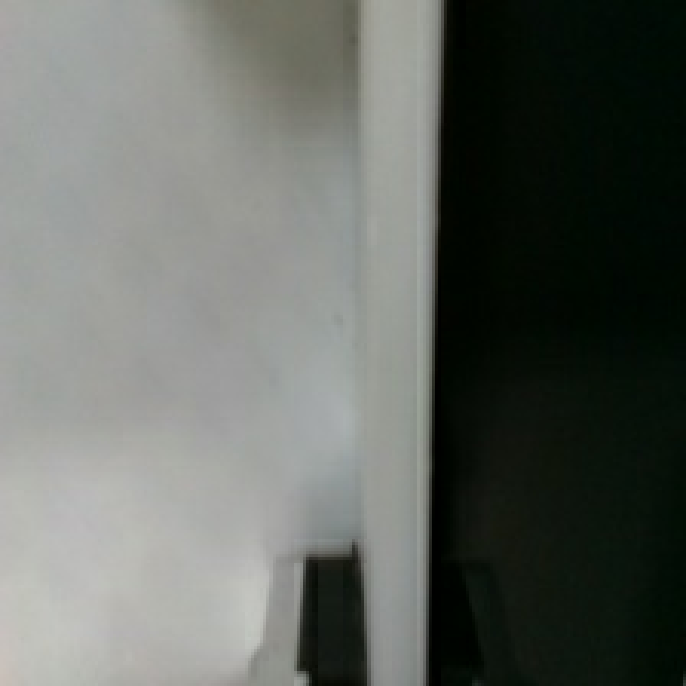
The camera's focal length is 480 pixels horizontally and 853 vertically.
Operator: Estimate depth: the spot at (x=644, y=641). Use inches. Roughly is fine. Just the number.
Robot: 4
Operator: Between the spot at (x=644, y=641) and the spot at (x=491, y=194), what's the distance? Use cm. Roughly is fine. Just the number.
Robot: 6
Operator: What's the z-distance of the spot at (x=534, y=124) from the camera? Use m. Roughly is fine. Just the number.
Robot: 0.08
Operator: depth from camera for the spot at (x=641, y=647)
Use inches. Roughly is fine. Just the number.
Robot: 4
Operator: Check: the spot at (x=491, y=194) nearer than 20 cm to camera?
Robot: Yes
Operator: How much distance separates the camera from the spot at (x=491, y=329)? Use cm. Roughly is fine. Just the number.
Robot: 9
